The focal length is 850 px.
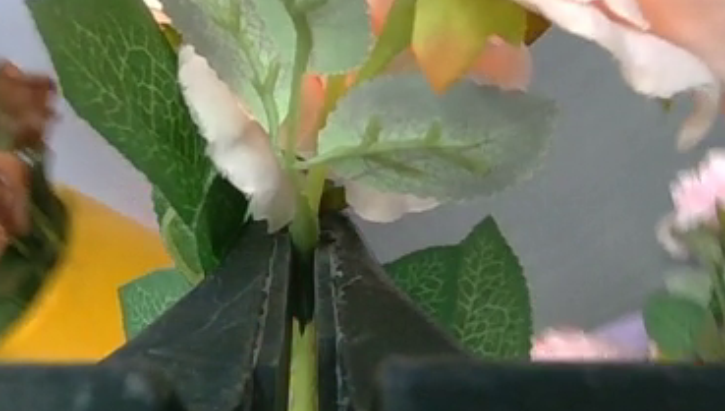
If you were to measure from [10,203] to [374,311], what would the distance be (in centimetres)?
25.9

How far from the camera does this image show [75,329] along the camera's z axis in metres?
0.359

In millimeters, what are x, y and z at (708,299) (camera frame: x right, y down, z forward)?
(170, 45, 431)

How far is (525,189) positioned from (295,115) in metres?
0.495

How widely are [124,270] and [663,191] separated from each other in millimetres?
329

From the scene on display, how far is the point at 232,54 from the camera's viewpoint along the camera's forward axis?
0.107 meters

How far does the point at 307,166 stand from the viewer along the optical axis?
112mm

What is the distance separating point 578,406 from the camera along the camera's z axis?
0.116 feet

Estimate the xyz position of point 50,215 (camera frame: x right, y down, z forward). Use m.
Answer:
(-0.128, 0.004, 0.343)

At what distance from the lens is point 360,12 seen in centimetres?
10.3

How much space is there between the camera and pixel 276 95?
109 millimetres

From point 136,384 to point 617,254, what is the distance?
20.25 inches

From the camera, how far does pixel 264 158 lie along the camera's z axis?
113mm

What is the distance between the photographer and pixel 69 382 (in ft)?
0.114

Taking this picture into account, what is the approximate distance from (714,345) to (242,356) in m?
0.378

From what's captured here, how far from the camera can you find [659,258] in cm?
50.6

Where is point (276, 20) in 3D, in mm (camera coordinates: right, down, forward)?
(-11, -23, 104)

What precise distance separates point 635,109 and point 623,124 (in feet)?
0.043
